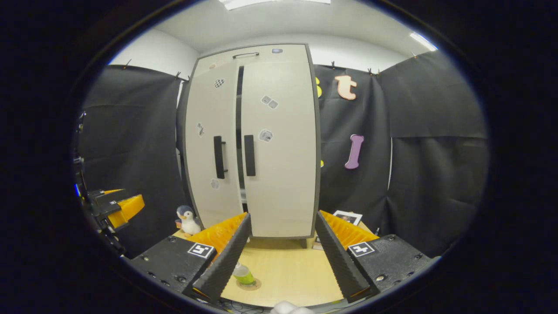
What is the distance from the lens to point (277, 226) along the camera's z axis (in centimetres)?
48.9

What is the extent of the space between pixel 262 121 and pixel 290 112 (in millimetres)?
98

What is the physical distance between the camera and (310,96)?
0.421m

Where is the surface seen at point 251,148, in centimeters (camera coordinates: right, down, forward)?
(-9.0, -4.1, 43.7)

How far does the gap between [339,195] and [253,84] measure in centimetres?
104.4

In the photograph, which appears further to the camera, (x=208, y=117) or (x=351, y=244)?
(x=208, y=117)

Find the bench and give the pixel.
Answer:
(287, 270)

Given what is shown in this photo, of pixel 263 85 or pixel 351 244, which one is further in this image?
pixel 263 85

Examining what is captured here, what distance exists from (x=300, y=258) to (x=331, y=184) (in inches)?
26.86

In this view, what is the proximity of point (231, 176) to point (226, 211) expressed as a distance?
0.169 metres

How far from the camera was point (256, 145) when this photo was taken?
443mm

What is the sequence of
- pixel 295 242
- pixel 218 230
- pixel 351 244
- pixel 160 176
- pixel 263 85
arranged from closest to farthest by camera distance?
pixel 351 244
pixel 218 230
pixel 263 85
pixel 295 242
pixel 160 176

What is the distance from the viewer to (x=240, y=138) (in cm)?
45.0

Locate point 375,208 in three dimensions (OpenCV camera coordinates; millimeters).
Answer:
(877, 495, 978)

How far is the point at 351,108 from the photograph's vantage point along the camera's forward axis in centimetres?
92.1

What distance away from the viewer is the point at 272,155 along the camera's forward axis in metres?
0.447

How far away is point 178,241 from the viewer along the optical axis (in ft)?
0.206

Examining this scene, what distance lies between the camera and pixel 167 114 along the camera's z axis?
2.743ft
